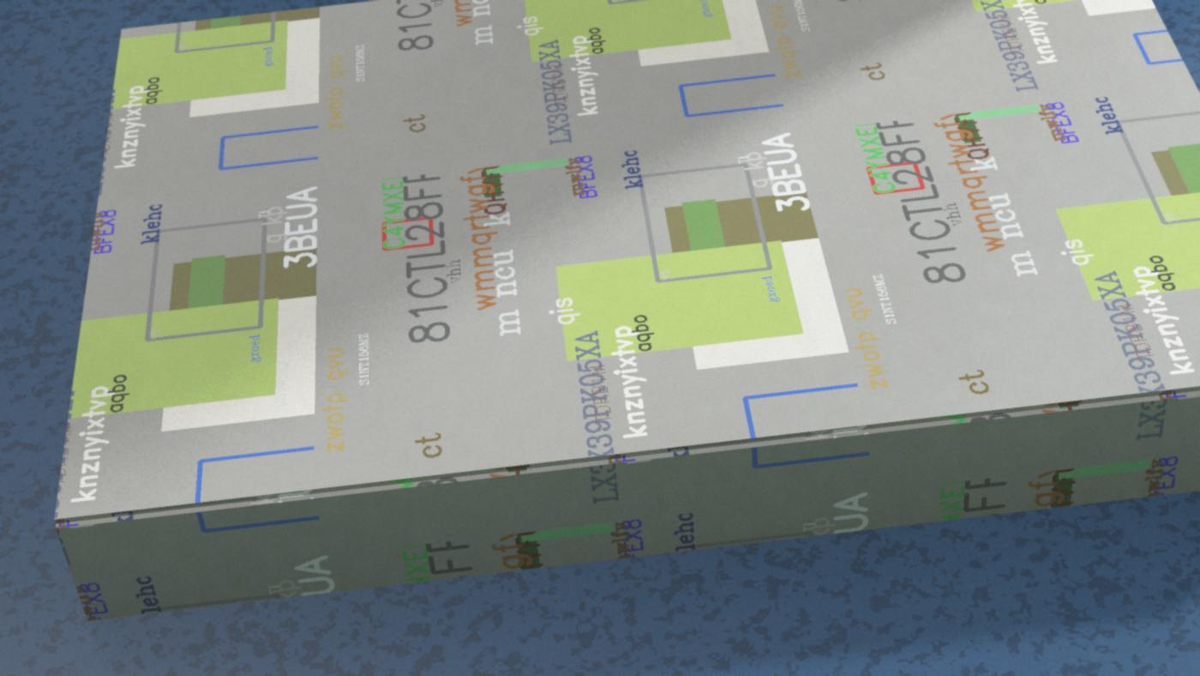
range to the spot at 543,338 (m):
0.352
the spot at 661,370 z-depth (m):
0.344
estimated depth of the spot at 579,435 (m):
0.334
estimated depth of the spot at 470,478 (m):
0.330
sensor-to-spot at 749,312 distance (m):
0.353
true distance the spot at 749,312 to the spot at 573,442 (m):
0.040
the spot at 366,488 observed depth (m):
0.330
lens-to-spot at 573,442 distance (m):
0.333
